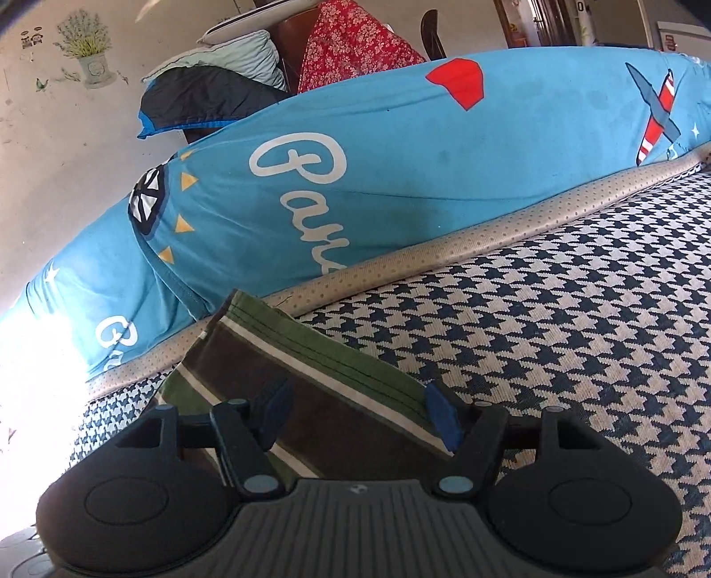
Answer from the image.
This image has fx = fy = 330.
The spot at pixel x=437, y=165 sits 0.28 meters from the camera.
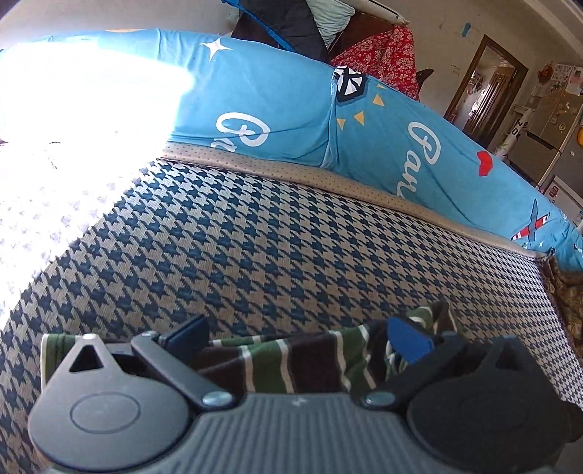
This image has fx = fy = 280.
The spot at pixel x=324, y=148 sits 0.40 meters from the camera.
